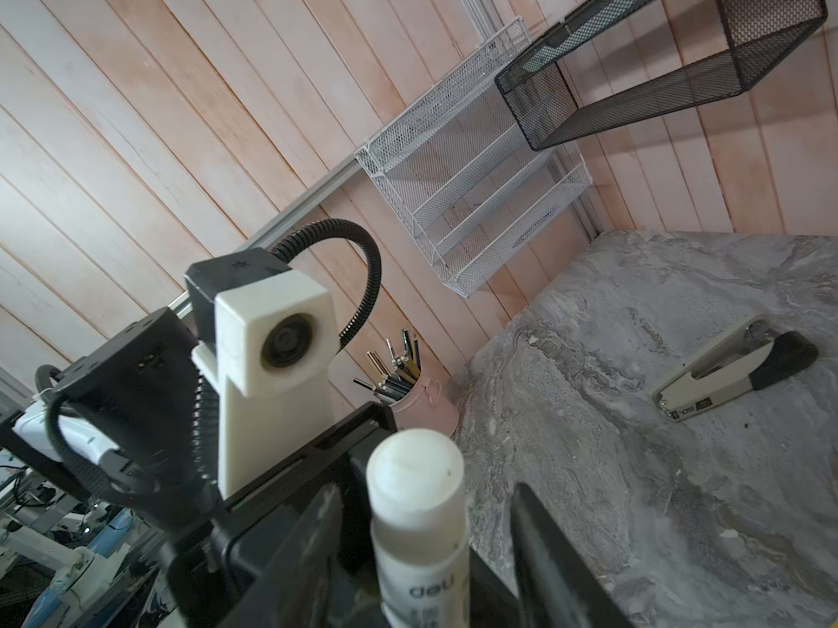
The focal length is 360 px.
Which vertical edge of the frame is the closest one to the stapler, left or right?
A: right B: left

A

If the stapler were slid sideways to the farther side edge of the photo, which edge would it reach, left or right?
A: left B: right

A

